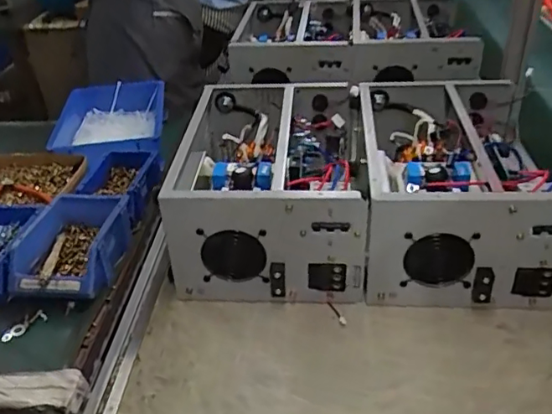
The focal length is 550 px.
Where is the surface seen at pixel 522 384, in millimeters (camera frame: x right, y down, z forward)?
(284, 204, 639)

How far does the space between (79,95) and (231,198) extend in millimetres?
732

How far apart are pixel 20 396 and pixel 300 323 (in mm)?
355

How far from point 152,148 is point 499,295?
61.8cm

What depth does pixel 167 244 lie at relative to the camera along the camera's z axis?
746 mm

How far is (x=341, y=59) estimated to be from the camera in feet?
3.814

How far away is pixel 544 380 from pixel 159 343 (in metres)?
0.476

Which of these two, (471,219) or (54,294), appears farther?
(54,294)

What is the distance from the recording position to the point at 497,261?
704mm

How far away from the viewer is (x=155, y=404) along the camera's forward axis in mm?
668

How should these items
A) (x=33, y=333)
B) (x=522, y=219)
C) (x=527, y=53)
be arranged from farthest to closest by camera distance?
(x=527, y=53)
(x=33, y=333)
(x=522, y=219)

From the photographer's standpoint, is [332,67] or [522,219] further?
[332,67]

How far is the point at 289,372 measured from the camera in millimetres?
679

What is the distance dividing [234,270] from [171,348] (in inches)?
5.18

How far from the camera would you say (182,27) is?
1378mm

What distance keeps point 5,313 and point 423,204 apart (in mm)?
582

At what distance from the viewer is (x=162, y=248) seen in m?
0.757

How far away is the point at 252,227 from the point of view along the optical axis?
70.8 cm

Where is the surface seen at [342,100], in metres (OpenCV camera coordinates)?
(0.116, -0.187, 0.955)

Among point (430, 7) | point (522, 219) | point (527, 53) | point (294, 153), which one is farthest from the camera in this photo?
point (430, 7)

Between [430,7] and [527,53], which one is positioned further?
[430,7]

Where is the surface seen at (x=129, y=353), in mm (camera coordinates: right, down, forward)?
(-193, 193, 724)

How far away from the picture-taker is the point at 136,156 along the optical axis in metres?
0.981
